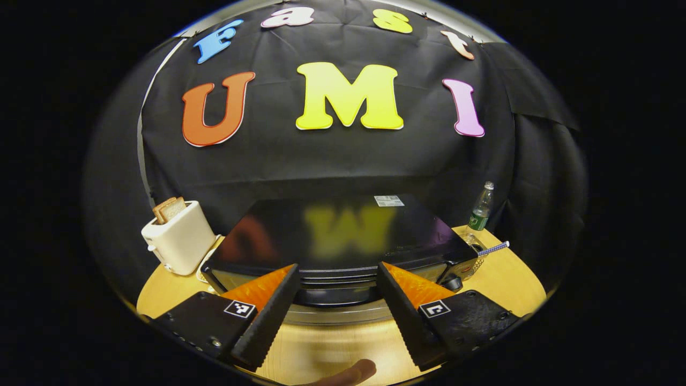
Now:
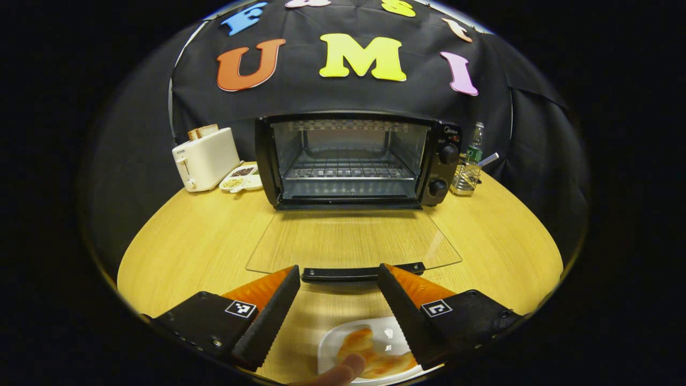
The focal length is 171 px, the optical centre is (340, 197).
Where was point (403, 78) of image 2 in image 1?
[399, 125]
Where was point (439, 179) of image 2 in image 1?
hidden
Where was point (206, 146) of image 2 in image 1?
[171, 233]
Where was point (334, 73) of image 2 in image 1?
[314, 123]
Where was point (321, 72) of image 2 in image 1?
[298, 122]
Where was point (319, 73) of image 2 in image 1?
[296, 125]
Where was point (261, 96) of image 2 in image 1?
[231, 155]
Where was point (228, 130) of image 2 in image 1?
[196, 205]
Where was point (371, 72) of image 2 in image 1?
[360, 119]
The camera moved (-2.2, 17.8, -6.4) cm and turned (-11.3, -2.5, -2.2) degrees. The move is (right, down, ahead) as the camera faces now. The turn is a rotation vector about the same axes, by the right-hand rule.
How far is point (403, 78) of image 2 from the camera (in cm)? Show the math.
Match in image 1: (399, 125)
Lens distortion: too large to triangulate
Depth by eye ≈ 46.1 cm
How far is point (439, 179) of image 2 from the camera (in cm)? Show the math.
Match in image 1: hidden, so can't triangulate
Depth by eye ≈ 25.1 cm
